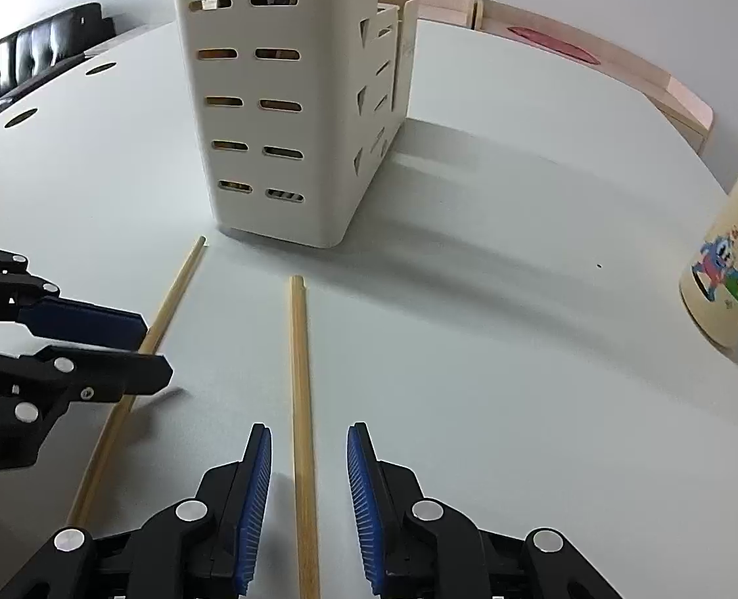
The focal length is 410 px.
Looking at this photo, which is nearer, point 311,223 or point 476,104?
point 311,223

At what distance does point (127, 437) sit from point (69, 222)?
18.8 centimetres

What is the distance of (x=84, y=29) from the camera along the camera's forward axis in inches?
62.63

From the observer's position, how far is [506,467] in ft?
0.499

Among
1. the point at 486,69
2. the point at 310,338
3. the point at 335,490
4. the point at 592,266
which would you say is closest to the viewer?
the point at 335,490

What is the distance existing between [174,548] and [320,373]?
0.378 feet

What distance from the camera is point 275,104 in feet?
0.531

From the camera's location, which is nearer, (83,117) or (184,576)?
(184,576)

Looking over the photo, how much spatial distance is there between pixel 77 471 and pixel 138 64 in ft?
2.211

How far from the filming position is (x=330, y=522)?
0.428 ft

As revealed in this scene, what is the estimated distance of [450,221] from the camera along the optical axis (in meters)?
0.254

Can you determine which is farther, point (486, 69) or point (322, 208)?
point (486, 69)

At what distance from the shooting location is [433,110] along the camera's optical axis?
383mm

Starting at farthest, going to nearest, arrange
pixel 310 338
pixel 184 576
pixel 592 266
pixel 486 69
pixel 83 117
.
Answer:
1. pixel 486 69
2. pixel 83 117
3. pixel 592 266
4. pixel 310 338
5. pixel 184 576

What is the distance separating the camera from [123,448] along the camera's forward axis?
13.6 cm

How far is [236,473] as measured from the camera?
3.55 inches

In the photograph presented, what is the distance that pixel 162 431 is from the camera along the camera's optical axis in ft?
0.474

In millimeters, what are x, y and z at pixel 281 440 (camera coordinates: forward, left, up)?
(150, 33, -55)

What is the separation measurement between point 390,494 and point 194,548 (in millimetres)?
46

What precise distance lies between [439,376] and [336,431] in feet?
0.174

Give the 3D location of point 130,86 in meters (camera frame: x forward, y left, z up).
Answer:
(0.439, 0.314, 0.310)

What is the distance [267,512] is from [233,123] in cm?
16.6

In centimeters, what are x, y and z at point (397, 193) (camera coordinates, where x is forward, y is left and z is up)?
(26.8, -2.0, 7.1)
